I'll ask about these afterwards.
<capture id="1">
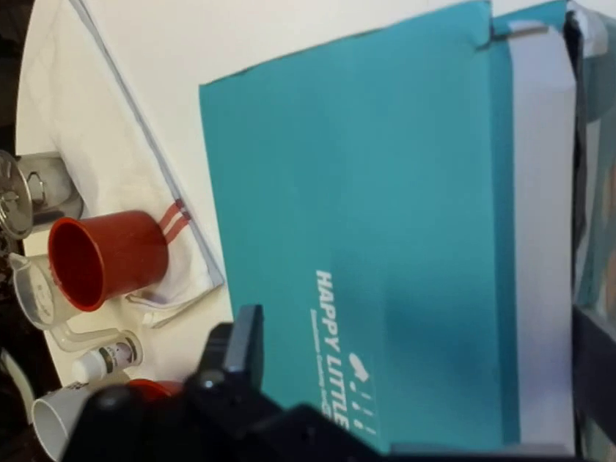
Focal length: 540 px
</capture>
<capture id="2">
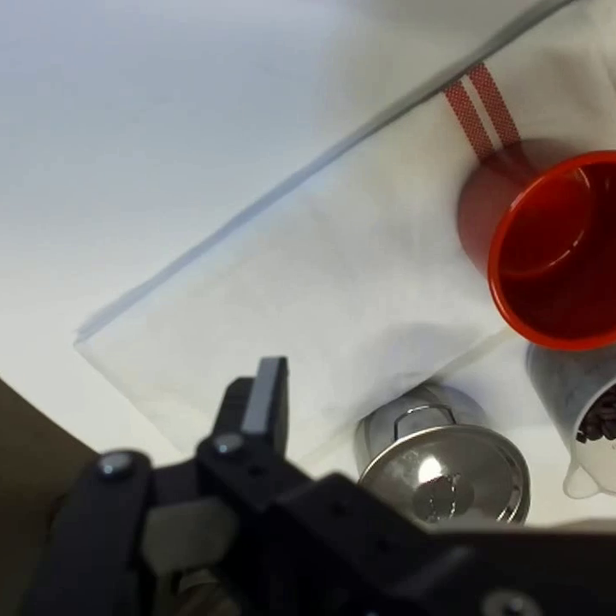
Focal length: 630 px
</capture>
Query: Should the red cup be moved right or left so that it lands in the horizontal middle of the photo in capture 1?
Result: right
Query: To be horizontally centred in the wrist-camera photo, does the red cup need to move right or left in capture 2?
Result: left
